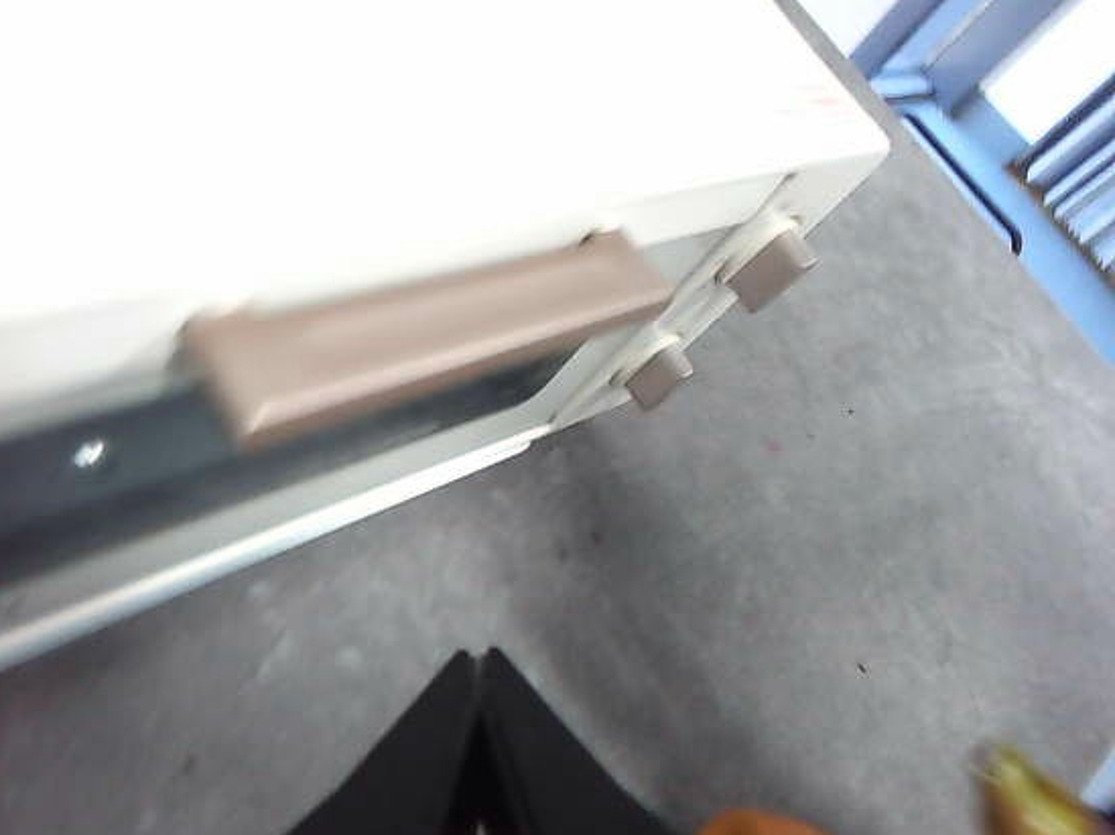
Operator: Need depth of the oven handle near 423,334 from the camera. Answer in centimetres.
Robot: 20.7 centimetres
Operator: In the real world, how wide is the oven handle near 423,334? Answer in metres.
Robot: 0.027 metres
